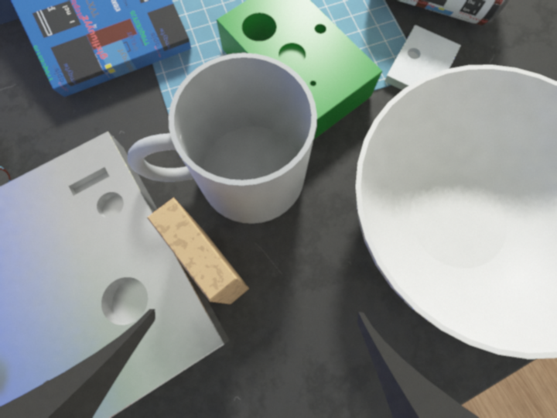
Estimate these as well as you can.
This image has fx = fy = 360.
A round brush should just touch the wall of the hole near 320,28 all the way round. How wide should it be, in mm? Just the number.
10

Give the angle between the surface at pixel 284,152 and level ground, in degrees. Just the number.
0

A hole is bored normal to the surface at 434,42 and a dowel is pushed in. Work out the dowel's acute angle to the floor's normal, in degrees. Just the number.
0

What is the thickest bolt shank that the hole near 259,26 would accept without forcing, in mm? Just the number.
29

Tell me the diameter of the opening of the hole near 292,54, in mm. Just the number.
22

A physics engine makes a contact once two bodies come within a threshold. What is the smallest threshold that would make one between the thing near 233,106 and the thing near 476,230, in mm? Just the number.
31

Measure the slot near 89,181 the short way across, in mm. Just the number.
9

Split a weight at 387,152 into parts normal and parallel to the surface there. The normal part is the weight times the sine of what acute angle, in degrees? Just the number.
37

